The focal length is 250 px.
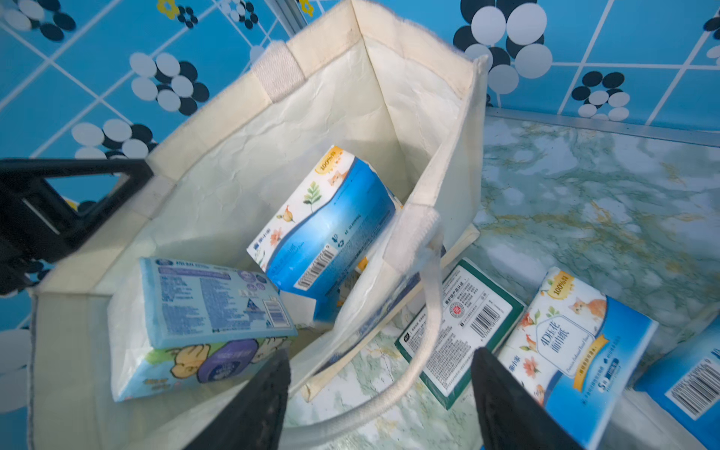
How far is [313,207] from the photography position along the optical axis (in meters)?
0.241

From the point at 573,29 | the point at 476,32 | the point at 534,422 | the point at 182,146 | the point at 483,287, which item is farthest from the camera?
the point at 476,32

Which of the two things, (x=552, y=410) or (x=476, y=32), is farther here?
(x=476, y=32)

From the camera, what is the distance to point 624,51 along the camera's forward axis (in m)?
0.342

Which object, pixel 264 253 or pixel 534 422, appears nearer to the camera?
pixel 534 422

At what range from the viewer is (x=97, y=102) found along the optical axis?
421mm

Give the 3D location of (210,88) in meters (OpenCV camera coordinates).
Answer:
(-0.351, -0.263, 0.537)

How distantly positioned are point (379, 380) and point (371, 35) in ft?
1.281

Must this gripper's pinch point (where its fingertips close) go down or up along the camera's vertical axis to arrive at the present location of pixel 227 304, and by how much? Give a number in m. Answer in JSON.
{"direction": "down", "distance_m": 0.028}

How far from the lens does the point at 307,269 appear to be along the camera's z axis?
228 mm

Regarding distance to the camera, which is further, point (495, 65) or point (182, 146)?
point (495, 65)

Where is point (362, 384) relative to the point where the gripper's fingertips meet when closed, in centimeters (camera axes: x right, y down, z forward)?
(-1.8, 17.0, 26.6)

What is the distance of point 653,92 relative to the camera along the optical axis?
14.11 inches

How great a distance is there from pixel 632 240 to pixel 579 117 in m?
0.220

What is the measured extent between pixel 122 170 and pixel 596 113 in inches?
24.81

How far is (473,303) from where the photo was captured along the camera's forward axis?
0.308 meters

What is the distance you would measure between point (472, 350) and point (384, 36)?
31.2 cm

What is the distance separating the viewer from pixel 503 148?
0.450 metres

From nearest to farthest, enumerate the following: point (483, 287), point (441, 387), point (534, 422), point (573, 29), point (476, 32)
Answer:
1. point (534, 422)
2. point (441, 387)
3. point (483, 287)
4. point (573, 29)
5. point (476, 32)

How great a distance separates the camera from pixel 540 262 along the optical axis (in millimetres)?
351

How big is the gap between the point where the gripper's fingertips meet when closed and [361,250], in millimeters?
176

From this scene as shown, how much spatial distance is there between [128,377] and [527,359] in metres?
0.344

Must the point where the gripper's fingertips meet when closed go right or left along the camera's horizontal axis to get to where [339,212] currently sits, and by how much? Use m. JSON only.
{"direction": "left", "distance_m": 0.032}

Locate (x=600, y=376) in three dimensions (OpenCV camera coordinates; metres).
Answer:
(0.211, 0.136, 0.234)

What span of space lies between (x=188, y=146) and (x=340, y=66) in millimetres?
160

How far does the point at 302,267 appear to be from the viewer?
0.226 meters

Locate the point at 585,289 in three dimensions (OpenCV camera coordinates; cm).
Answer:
(22.3, 6.8, 26.5)
